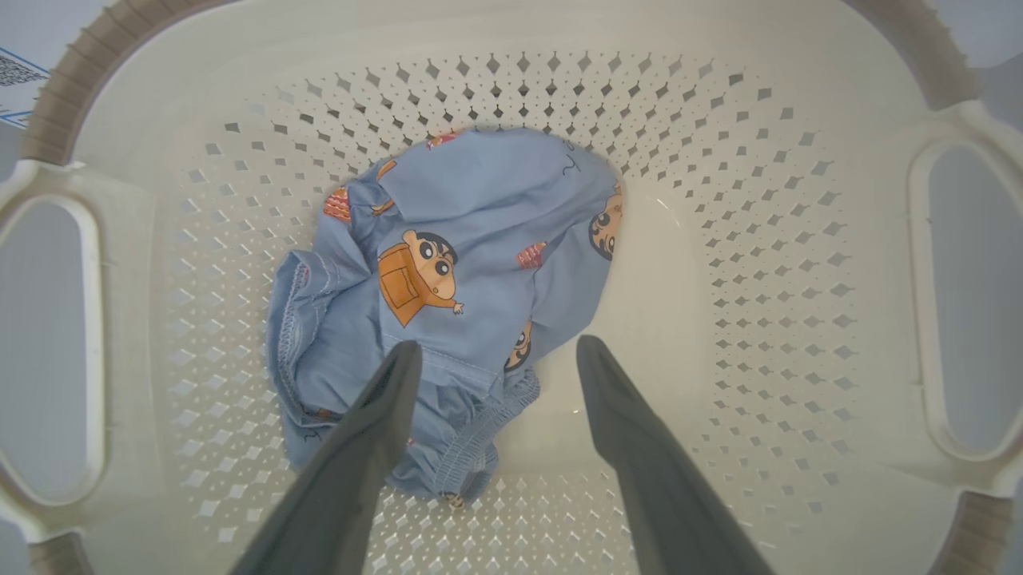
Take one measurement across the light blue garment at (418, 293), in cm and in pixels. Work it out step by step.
Physical size ≈ 14.6 cm
Edge pixels: (316, 228), (532, 366)
Size in pixels = √((532 - 316)² + (366 - 228)²) = 256 px
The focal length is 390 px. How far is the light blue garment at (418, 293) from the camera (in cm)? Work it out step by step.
Distance = focal length × physical size / size in pixels = 390 × 14.6 / 256 = 22.2 cm
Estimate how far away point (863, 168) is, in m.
0.13
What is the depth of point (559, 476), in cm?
22.0
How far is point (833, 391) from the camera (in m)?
0.15
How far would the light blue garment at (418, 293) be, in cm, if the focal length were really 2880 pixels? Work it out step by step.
Distance = focal length × physical size / size in pixels = 2880 × 14.6 / 256 = 164.2 cm
